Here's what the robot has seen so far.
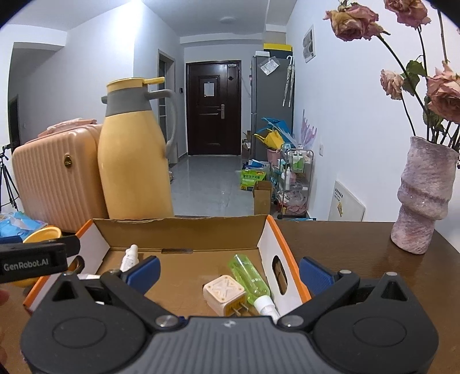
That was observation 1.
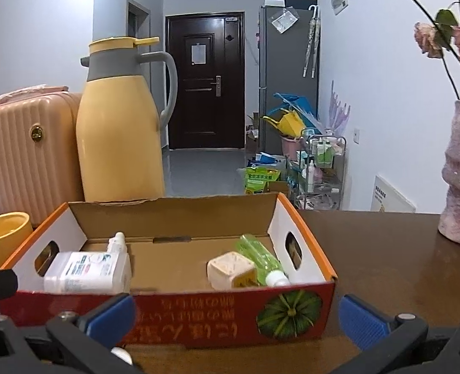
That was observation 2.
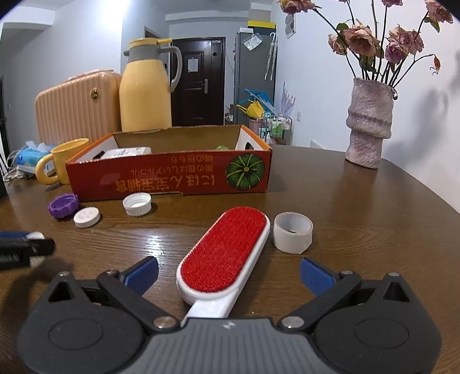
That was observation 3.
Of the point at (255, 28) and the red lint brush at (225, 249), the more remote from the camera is the point at (255, 28).
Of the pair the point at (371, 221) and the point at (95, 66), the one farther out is the point at (95, 66).
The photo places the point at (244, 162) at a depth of 1.1 feet.
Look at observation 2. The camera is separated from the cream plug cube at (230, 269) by 1.1 feet.
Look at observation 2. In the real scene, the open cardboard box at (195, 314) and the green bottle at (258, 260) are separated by 0.4 feet, point to point.
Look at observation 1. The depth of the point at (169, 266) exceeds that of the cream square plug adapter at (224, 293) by 0.3 feet.
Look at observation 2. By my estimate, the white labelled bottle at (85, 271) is 0.9 feet from the camera.
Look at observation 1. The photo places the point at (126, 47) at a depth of 6.2 feet.
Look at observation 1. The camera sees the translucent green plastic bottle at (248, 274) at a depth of 0.9 feet.
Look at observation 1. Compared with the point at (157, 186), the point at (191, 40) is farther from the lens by 9.8 feet.
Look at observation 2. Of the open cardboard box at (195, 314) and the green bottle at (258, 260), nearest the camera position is the open cardboard box.
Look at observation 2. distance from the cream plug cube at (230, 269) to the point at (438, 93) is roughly 3.2 feet
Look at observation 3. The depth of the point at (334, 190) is 1.2 feet.
